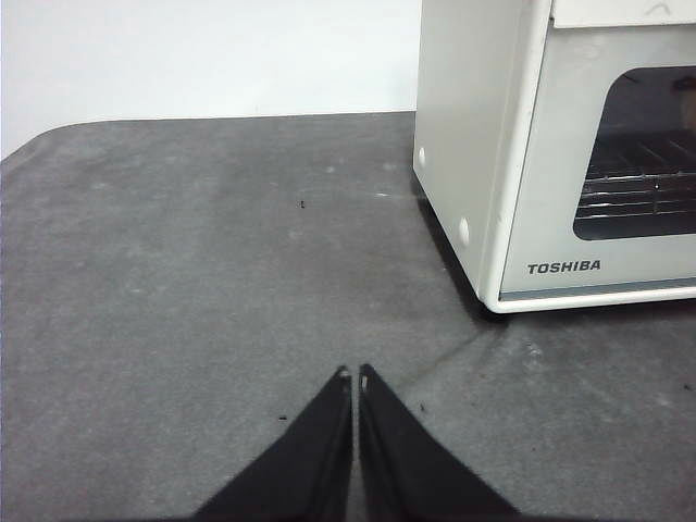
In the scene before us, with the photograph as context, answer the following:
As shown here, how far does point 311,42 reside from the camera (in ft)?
2.088

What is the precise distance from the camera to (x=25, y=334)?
315 millimetres

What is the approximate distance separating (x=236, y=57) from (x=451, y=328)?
0.498m

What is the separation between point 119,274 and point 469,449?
10.89 inches

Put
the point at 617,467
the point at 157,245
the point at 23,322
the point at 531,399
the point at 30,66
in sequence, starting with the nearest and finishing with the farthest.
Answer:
the point at 617,467 → the point at 531,399 → the point at 23,322 → the point at 157,245 → the point at 30,66

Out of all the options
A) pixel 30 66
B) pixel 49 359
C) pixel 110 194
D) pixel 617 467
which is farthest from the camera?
pixel 30 66

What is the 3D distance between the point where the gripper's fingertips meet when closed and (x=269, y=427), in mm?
140

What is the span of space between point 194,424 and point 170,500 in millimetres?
41

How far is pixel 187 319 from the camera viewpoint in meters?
0.325

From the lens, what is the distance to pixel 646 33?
0.676ft

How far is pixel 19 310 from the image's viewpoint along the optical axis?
336mm

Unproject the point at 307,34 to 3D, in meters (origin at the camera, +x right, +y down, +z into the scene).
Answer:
(-0.062, -0.289, 0.630)

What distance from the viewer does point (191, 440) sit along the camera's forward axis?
0.810 ft

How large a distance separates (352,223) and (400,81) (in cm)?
32.5

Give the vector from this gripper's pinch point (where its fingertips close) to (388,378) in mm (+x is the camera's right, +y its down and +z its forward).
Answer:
(18, 40, 147)

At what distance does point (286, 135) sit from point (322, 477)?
58.7 cm

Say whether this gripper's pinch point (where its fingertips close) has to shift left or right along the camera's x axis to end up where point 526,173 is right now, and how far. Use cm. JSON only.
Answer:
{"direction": "right", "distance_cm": 8.3}

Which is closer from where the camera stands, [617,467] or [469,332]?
[617,467]

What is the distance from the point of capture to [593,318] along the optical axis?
0.321 meters

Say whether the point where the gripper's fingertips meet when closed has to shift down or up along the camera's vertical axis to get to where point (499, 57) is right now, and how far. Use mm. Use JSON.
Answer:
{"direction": "up", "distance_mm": 123}

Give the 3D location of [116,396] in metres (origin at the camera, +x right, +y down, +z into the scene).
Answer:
(-0.131, 0.074, 0.272)

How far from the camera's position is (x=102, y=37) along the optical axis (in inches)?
24.33

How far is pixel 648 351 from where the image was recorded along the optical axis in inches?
11.63

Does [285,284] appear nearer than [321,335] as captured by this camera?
No

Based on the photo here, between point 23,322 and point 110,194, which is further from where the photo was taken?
point 110,194

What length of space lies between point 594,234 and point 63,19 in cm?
65.4

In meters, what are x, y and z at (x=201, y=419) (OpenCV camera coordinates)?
(-0.080, 0.082, 0.258)
